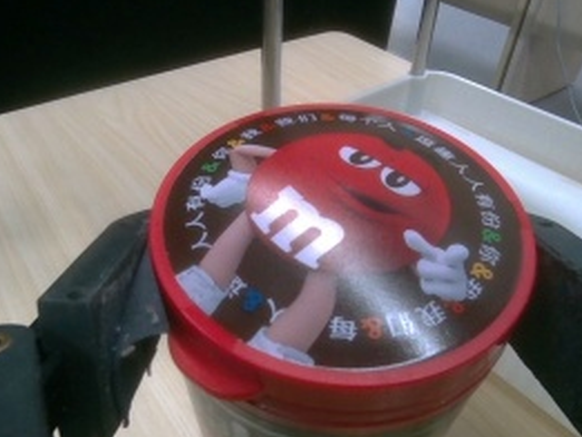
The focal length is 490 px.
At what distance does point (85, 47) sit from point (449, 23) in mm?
2261

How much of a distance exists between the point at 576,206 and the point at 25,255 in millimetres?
391

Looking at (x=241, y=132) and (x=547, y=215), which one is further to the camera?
(x=547, y=215)

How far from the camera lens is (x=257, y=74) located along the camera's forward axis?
1.869 ft

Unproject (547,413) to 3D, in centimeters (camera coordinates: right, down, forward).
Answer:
(13.6, 10.4, 26.1)

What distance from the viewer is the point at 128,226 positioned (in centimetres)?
8.7

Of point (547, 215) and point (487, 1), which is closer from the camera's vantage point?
point (547, 215)

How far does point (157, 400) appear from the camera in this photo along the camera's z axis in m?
0.261

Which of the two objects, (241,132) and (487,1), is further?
(487,1)

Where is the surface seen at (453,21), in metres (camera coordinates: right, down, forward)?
(0.875, -1.063, 2.580)

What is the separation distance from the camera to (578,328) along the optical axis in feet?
0.249

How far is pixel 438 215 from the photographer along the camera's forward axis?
0.086m

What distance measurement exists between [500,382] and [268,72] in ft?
0.745

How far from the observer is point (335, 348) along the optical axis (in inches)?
2.67

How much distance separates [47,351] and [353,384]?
4.2 cm

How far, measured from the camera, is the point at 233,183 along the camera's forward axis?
0.292 feet

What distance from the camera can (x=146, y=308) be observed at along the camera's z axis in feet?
0.252

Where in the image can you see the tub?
(337, 273)
